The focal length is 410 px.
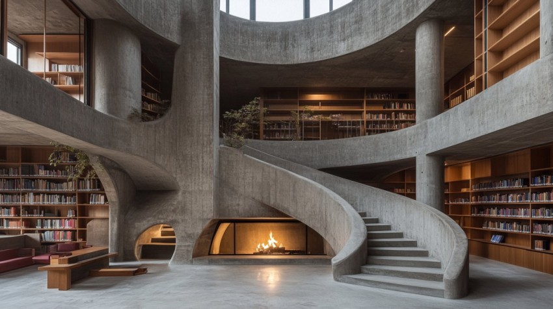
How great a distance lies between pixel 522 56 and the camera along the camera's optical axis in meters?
7.73

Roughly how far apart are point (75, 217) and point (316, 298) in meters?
7.61

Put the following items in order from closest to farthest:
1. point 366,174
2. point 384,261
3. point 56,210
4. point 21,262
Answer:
point 384,261
point 21,262
point 56,210
point 366,174

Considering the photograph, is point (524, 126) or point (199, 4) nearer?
point (524, 126)

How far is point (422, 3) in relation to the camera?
1004cm

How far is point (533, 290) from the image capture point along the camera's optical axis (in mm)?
6723

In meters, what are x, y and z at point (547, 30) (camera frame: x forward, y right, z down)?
(5.72, 3.78, -1.74)

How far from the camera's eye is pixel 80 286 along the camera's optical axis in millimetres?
7207

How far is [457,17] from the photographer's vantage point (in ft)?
33.8

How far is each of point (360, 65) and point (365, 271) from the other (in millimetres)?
8709

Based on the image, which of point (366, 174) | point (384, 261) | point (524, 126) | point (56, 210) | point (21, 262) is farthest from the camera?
point (366, 174)

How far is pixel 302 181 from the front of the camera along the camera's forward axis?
9.93 meters

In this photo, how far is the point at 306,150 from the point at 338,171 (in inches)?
64.7

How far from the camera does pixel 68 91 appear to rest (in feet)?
33.6

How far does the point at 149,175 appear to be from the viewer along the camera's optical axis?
10.4 m

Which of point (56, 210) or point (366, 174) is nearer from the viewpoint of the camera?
point (56, 210)

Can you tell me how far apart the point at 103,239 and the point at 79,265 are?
142 inches

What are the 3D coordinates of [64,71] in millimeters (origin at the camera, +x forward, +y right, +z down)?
(9914, -5130, -2003)

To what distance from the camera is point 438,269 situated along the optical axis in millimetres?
7082

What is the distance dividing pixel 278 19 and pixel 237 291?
11.7 metres

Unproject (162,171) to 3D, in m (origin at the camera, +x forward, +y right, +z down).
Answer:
(10.02, -2.79, 0.41)

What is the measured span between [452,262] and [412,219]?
2164 millimetres

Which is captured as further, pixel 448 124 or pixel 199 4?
pixel 199 4
